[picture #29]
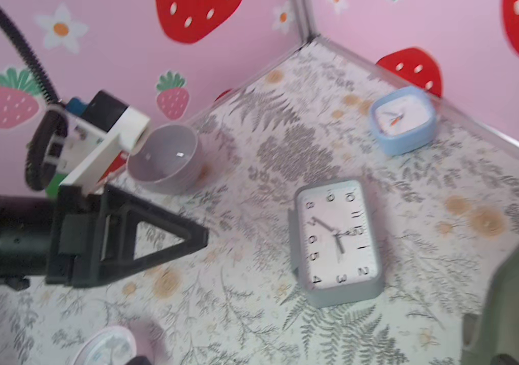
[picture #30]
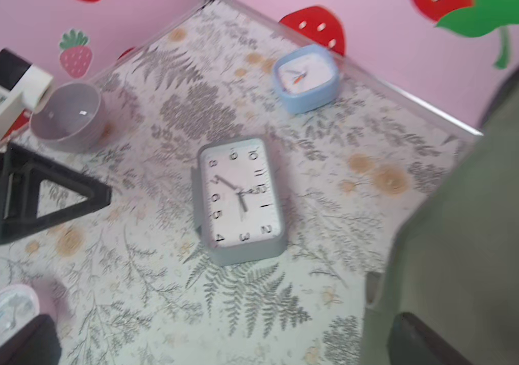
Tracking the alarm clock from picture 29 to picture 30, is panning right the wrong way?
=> Yes.
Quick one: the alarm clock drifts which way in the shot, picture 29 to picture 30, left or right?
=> Left.
